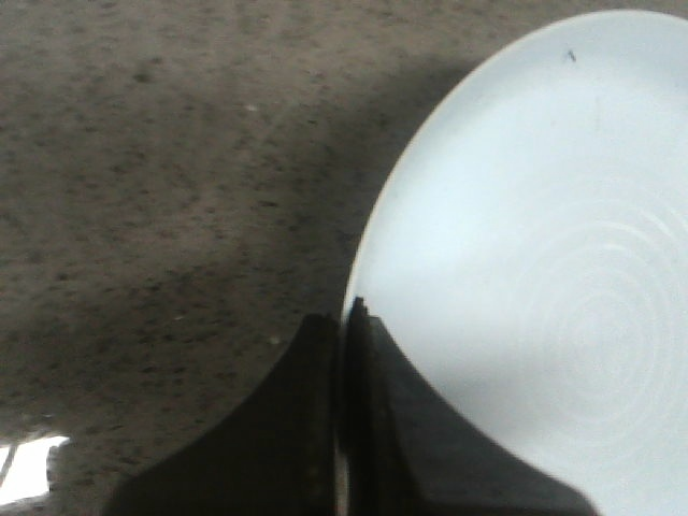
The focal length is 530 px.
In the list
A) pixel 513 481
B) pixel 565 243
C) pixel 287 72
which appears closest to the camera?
pixel 513 481

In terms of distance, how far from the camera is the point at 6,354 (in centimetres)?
15.5

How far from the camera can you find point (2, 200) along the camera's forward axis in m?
0.160

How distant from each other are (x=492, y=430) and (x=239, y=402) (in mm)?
83

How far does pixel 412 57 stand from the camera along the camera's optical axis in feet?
0.712

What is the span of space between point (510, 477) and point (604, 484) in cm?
14.7

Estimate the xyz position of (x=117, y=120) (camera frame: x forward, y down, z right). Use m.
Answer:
(0.174, -0.037, -0.074)

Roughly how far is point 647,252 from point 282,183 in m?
0.130

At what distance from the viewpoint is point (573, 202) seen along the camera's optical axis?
6.96 inches

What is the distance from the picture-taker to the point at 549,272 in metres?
0.175

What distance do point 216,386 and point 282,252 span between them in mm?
50

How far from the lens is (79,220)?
0.545ft

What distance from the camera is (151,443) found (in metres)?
0.165

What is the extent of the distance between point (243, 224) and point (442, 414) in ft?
0.391

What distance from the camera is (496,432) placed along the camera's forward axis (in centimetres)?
17.1

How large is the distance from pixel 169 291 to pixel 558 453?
0.139 metres

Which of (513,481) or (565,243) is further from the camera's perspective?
(565,243)

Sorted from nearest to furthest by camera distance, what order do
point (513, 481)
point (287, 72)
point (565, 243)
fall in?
point (513, 481) < point (565, 243) < point (287, 72)

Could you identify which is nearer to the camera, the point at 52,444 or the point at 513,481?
the point at 513,481

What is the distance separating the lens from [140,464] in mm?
163

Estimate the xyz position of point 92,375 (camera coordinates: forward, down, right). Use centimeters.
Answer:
(16.1, 4.3, -7.6)

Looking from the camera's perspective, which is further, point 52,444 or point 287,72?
point 287,72

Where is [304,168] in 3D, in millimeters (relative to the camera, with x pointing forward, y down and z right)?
(194, -24, -15)
